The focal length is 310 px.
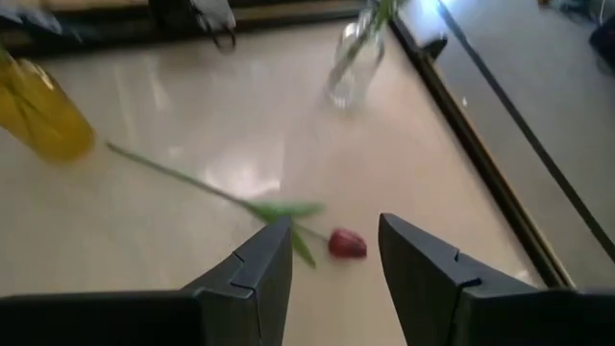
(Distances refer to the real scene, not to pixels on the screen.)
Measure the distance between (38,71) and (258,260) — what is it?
38.4cm

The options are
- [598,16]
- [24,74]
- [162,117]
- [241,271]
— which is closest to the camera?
[241,271]

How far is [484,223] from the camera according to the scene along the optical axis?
0.44 metres

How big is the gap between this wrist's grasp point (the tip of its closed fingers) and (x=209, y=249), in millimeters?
285

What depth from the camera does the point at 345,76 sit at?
0.43m

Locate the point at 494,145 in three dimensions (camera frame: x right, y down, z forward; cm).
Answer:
(97.3, -14.8, 166.5)

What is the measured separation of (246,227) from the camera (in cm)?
37.3

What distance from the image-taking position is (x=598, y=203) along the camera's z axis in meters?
1.64

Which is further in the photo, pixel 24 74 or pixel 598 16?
pixel 598 16

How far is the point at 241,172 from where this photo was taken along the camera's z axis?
400 millimetres

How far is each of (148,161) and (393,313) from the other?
34.7 centimetres

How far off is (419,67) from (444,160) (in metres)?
0.17

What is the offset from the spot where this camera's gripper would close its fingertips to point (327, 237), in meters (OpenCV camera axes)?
(0.007, 0.062, 0.277)

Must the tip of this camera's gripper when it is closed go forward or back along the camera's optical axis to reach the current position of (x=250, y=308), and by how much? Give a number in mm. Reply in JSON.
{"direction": "back", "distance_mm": 57}

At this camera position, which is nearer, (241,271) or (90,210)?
(241,271)

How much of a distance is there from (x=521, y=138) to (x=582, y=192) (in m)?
0.41

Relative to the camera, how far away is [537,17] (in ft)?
7.43

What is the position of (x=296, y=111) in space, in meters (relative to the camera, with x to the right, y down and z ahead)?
(-0.024, -0.091, 0.457)

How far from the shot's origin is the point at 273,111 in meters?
0.45

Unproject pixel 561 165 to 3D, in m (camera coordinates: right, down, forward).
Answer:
(1.369, -0.040, 1.701)

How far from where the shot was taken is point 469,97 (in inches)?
70.11

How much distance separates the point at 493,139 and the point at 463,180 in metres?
1.44

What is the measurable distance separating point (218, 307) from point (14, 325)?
0.87 inches

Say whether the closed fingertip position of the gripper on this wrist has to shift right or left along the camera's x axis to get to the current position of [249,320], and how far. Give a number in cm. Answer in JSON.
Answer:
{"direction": "left", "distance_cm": 2.1}

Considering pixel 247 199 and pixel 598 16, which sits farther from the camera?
pixel 598 16

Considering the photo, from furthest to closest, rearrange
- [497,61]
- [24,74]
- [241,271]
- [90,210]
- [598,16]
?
1. [598,16]
2. [497,61]
3. [90,210]
4. [24,74]
5. [241,271]

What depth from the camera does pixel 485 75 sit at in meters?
1.89
